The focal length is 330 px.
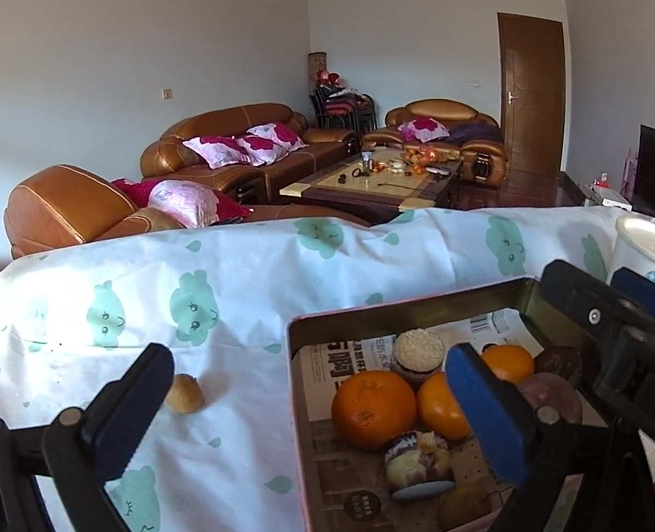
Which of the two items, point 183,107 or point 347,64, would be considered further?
point 347,64

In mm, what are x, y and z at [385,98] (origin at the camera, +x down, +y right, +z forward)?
(-2204, 795, 3883)

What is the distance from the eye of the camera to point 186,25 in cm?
218.0

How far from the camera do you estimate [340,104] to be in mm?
3626

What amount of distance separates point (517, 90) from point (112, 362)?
4.52 metres

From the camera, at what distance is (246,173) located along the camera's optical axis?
205.8cm

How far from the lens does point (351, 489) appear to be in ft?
0.47

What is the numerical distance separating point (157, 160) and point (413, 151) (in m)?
1.86

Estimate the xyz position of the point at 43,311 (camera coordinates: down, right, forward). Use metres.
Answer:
(0.050, -0.284, 0.235)

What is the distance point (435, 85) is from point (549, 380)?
4327mm

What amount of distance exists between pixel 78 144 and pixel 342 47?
3.56 meters

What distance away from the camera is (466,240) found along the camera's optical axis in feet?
0.90

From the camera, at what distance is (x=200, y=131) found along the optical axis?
7.849 feet

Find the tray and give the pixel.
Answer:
(302,422)

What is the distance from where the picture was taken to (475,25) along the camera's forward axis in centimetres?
294.3

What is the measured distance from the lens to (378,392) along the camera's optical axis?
161 millimetres

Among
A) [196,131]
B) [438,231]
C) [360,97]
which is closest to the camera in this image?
[438,231]

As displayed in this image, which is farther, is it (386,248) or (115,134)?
(115,134)
